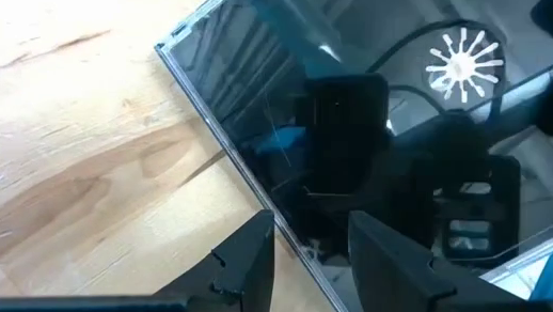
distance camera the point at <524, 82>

around 11.2 cm

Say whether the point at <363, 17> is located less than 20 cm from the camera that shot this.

yes

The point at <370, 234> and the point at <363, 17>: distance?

around 7.8 cm

